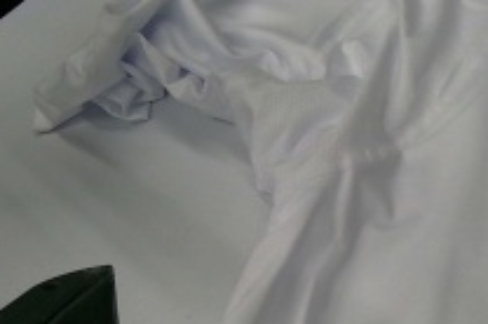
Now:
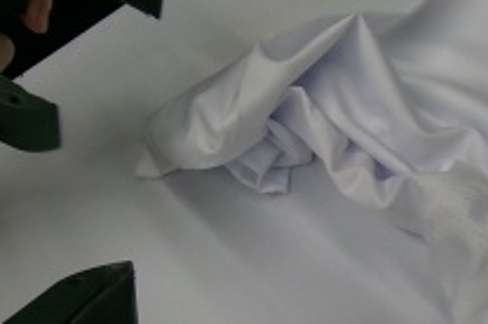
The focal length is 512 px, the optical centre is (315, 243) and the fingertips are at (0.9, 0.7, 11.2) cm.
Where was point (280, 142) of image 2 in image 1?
[136, 80]
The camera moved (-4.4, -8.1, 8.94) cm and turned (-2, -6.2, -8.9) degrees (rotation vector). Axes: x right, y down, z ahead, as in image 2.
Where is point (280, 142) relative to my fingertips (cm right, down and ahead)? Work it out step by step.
Same point in image 1: (136, 80)
Lens distortion: small
With the camera's turn undone = (136, 80) rotated by (2, 6.2, 8.9) degrees = (222, 44)
Shift in y = 44 - 142 = -98 px
Pixels from centre = 44 - 243 = -199 px
Depth = (focal length * move down - pixels from centre * move ahead) / shift = (512 * (-8.1) - (-199) * 8.94) / (-98) = (-4147.2 - (-1779.06)) / (-98) = -2368.14 / (-98) = 24.2 cm
Right of the camera = (x - centre x) * depth / focal length = (280 - 315) * 24.2 / 512 = -1.7 cm
Down from the camera = (y - centre y) * depth / focal length = (142 - 243) * 24.2 / 512 = -4.8 cm
Offset = (right, down, depth) - fingertips = (-1.7, -4.8, 24.2) - (0.9, 0.7, 11.2) = (-2.6, -5.5, 13.0) cm
Between the fingers? no
